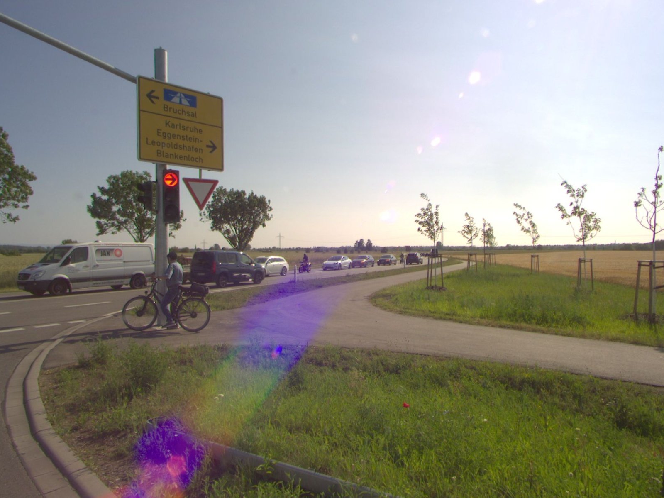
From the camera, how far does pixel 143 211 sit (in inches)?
1419

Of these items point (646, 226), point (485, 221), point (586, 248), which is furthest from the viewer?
point (485, 221)

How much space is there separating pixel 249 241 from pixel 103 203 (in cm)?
1958

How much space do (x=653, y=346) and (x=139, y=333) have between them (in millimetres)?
10745

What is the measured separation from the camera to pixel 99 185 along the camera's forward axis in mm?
35822

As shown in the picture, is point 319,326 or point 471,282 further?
point 471,282

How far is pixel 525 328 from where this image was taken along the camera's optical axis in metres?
10.3

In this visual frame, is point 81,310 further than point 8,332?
Yes

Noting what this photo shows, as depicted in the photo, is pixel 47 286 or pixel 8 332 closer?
pixel 8 332

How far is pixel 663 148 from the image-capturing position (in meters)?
12.7

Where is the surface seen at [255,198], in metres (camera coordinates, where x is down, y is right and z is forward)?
(-5.79, -9.15, 48.48)

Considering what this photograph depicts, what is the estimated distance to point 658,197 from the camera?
40.2 feet

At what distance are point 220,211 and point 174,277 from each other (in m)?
41.4

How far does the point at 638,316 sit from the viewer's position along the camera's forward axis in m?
12.6

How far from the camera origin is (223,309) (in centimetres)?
1271

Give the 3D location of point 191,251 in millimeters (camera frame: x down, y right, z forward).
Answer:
(114, -6747, 19606)

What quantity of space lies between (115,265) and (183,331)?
510 inches

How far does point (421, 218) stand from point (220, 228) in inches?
1317

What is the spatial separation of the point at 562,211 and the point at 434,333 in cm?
1692

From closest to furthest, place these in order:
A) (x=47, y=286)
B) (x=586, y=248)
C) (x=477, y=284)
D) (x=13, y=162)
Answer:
(x=47, y=286)
(x=586, y=248)
(x=477, y=284)
(x=13, y=162)

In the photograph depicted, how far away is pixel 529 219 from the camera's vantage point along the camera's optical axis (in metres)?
36.5

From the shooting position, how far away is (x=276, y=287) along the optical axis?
64.6ft

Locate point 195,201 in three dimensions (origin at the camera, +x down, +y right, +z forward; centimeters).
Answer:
(-110, -330, 984)
